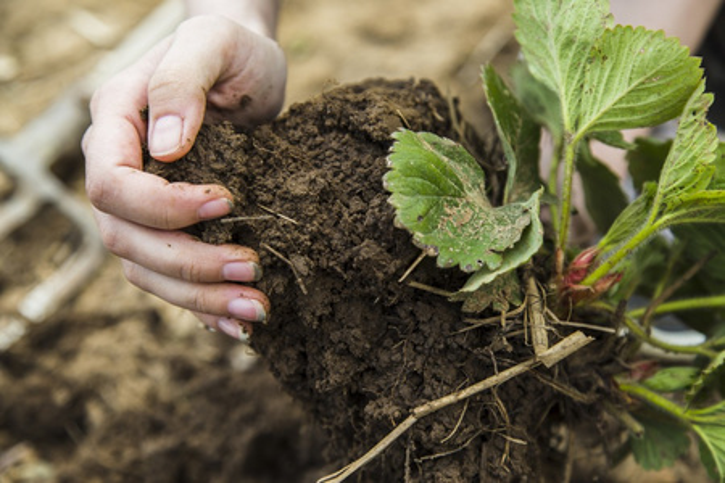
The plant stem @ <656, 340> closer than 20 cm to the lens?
no
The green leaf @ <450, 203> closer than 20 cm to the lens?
no
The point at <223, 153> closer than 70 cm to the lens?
yes
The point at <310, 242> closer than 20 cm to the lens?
no
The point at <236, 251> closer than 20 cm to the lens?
no
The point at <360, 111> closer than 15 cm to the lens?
no
